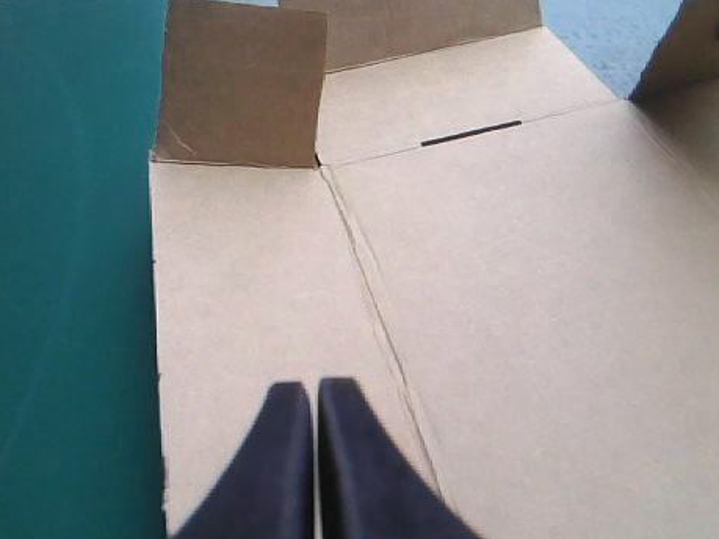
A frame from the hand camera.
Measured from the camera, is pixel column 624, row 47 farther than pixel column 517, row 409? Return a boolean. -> true
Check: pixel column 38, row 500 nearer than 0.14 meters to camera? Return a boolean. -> false
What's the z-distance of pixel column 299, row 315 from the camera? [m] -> 0.355 meters
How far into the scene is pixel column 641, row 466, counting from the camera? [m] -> 0.298 meters
